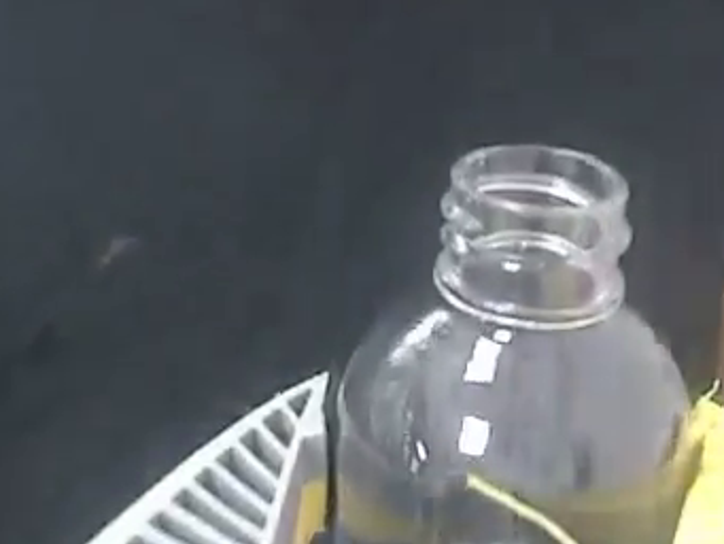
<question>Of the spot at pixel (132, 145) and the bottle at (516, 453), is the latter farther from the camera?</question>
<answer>no</answer>
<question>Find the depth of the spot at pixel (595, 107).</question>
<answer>approximately 360 millimetres</answer>
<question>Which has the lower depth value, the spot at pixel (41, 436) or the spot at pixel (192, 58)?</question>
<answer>the spot at pixel (41, 436)</answer>
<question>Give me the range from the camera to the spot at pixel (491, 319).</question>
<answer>approximately 104 millimetres</answer>
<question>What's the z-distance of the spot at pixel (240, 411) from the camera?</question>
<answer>approximately 288 millimetres</answer>
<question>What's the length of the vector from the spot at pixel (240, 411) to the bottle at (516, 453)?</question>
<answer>approximately 194 millimetres</answer>
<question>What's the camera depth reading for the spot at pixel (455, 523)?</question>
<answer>approximately 105 millimetres</answer>
